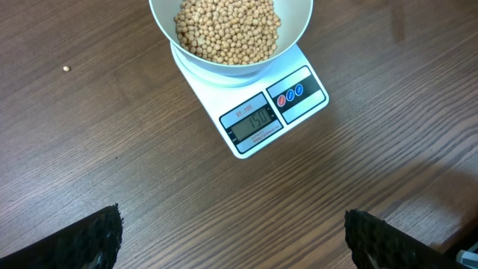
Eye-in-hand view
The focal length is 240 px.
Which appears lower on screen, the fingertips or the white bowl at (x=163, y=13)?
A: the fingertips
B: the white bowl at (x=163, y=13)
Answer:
A
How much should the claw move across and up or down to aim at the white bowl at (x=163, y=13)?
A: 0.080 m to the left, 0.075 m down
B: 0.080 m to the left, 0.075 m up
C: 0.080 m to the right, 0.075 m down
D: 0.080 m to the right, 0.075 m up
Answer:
B
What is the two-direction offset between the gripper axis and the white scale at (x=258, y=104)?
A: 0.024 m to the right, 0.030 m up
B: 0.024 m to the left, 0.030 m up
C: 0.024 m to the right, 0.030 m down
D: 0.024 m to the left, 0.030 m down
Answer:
C
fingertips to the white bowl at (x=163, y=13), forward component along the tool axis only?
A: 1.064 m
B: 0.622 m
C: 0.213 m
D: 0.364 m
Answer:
C
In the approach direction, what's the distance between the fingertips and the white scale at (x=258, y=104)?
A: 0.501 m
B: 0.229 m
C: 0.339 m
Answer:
B
